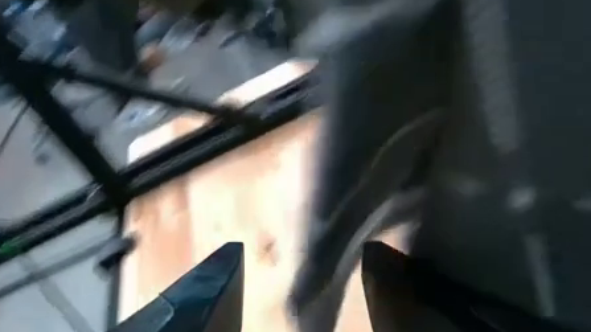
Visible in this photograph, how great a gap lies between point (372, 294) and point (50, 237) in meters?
0.65

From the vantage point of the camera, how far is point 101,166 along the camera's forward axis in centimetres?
57.0

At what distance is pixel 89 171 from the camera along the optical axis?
56.4cm

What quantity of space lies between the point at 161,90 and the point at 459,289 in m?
0.53

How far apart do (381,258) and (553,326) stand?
0.115ft

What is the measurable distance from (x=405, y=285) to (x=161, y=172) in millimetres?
568

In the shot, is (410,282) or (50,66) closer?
(410,282)

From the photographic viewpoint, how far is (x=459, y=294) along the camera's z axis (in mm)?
76

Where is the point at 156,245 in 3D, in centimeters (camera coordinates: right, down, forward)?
(-17.1, 9.8, 50.8)

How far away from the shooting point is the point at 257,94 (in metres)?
0.70

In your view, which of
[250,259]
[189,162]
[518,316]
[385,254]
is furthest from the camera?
[189,162]

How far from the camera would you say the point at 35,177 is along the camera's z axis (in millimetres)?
2587

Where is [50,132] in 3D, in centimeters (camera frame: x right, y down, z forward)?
(-30.9, -4.2, 51.9)

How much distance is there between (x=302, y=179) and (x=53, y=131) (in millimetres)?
318

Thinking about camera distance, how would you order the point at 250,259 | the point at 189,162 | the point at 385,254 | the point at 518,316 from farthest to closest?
the point at 189,162, the point at 250,259, the point at 385,254, the point at 518,316

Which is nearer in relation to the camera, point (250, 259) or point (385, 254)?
point (385, 254)

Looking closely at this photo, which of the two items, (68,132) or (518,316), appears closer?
(518,316)

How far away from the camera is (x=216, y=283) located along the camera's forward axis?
0.252 feet

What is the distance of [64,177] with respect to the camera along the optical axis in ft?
7.98

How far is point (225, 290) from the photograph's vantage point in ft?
0.25

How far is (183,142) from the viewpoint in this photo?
2.120 ft

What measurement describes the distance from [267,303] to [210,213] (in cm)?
16.7

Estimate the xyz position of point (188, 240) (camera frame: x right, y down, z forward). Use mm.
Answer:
(-128, 88, 495)
